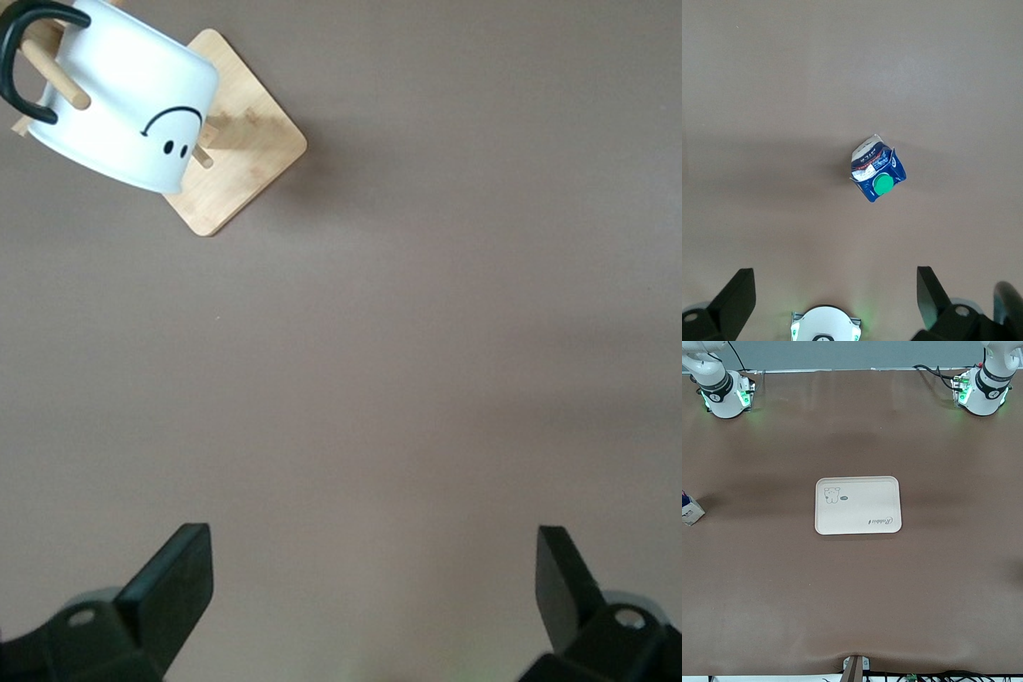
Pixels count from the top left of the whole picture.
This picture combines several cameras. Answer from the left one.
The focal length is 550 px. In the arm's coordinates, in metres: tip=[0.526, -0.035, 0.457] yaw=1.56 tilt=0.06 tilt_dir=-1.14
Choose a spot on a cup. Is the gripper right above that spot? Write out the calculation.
Cup: pixel (128, 98)
Going straight down, the gripper lands at: (422, 355)
Gap right in the picture: about -0.162 m
Gap up in the picture: about 0.193 m
Picture right, in the arm's axes = (cos(yaw), sin(yaw)) = (cos(1.56), sin(1.56)) = (0.011, 1.000)
Picture up, in the arm's axes = (-sin(yaw), cos(yaw)) = (-1.000, 0.011)
Move = gap right * picture right + gap up * picture up = -0.162 * (0.011, 1.000) + 0.193 * (-1.000, 0.011) = (-0.195, -0.160) m
Goal = tip + move = (0.526, -0.035) + (-0.195, -0.160) = (0.331, -0.195) m
Length of the move = sqrt((-0.195)^2 + (-0.160)^2) = 0.252 m
Lined up (within 0.02 m)? 0.252 >= 0.02, so no
